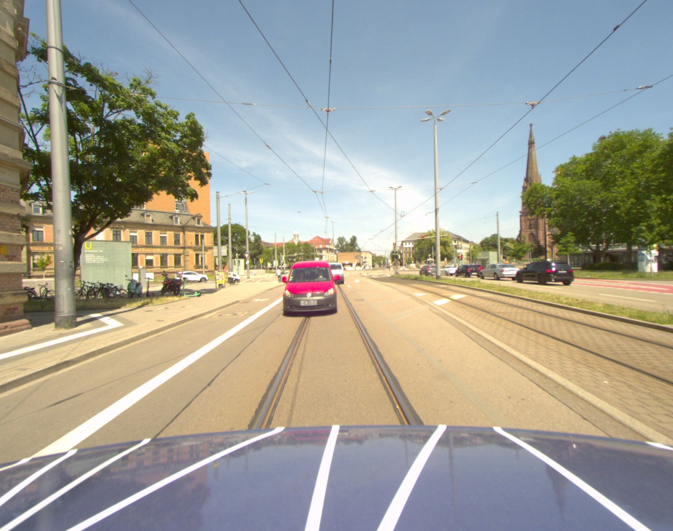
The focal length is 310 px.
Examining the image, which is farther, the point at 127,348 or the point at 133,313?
the point at 133,313

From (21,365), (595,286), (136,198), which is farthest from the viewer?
(595,286)

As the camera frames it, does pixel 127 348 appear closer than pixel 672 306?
Yes

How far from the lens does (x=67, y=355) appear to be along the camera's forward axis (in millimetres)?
6033

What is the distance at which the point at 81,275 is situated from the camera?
53473 millimetres

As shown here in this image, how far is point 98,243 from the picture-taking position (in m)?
25.1

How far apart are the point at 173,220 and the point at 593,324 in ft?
232

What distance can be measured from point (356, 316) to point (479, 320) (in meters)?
3.72

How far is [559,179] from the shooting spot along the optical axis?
2225 inches

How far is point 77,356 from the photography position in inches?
235

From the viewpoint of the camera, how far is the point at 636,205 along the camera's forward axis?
37.8m

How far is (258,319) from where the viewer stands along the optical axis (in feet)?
34.5

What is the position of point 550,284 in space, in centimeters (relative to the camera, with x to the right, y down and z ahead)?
(1562, 140, 2293)

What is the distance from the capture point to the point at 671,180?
3614 centimetres

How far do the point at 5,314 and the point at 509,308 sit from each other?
46.6 ft

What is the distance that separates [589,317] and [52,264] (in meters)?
13.9

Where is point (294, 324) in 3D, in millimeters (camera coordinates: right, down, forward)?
(-1238, 1737, 9296)

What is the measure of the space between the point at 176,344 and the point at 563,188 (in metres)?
58.7

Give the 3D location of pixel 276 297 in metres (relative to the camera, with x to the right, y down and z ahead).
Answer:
(-3.45, 1.84, 17.99)

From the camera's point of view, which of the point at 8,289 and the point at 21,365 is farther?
the point at 8,289

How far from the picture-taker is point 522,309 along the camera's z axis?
1088 centimetres

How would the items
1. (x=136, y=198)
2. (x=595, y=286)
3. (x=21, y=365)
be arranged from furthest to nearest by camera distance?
(x=595, y=286) → (x=136, y=198) → (x=21, y=365)

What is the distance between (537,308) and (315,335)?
812cm
